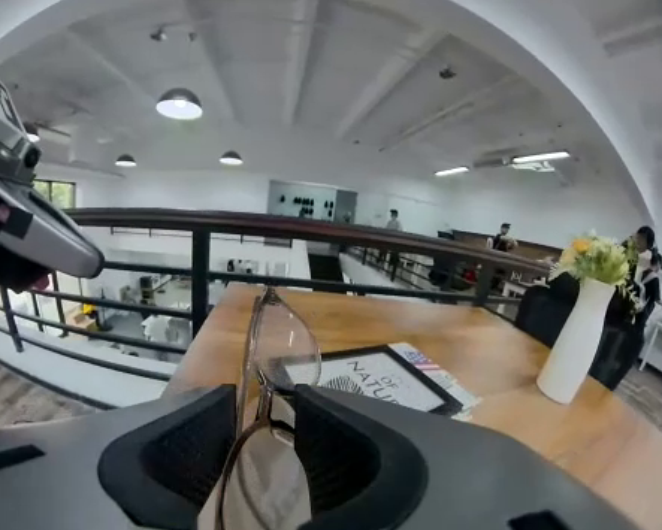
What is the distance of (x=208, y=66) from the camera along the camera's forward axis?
8.696 feet

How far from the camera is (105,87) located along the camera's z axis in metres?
2.12

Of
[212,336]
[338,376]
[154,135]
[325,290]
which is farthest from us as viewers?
[154,135]

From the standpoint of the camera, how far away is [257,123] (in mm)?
5158

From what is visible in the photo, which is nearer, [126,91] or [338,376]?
[338,376]

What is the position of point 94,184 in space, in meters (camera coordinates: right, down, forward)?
(-6.537, -2.473, 4.038)

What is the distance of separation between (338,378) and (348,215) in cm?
743.5

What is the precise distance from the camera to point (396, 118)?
4671mm

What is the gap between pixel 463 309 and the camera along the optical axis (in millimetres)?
827

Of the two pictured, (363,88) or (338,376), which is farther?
(363,88)

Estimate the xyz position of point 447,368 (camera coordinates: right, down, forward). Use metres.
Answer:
(0.234, 0.195, 0.414)

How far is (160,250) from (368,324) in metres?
7.17

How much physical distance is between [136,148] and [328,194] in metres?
5.99

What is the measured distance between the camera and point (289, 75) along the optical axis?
3.34m

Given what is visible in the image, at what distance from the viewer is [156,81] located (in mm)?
2601

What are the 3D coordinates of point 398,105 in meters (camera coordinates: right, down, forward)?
(1.492, -3.190, 4.136)

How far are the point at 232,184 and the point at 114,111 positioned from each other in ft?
11.74

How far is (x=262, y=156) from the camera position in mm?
5723

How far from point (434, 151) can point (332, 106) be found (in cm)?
302.5

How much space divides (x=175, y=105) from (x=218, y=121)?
386.7 centimetres

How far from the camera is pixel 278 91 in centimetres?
385.2

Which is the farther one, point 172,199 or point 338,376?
point 172,199

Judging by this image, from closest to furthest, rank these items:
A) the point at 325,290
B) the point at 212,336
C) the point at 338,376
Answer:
the point at 338,376 → the point at 212,336 → the point at 325,290
